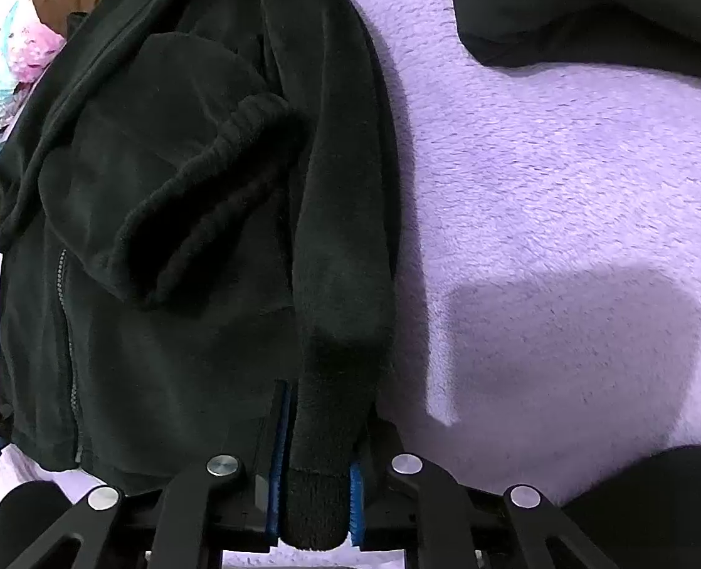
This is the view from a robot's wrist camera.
### dist pixel (26,84) to pixel (384,103), in m?
Estimated: 1.24 m.

### Is pixel (26,84) or pixel (225,344) the nearer one?
Pixel (225,344) is nearer the lens.

### Identify whichever of pixel (432,68) and pixel (126,153) lies farther from the camera.
Probably pixel (126,153).

### camera to pixel (153,52) longer than camera to pixel (5,338)?
Nope

### How far off is pixel (384,103) from whoever took this picture, in m?
Estimated at 0.13 m.

### Work out how far pixel (153,52) is from pixel (5,338). Give it in m.
They're about 0.33 m apart.

